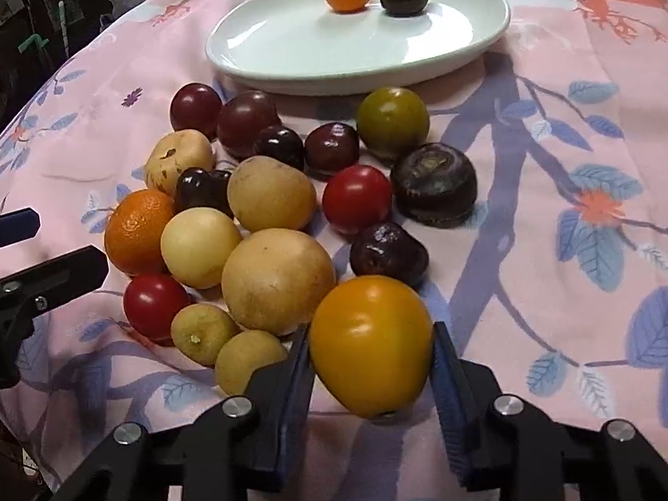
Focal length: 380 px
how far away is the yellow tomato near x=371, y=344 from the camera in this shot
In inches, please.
4in.

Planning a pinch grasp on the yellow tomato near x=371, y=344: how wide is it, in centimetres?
3cm.

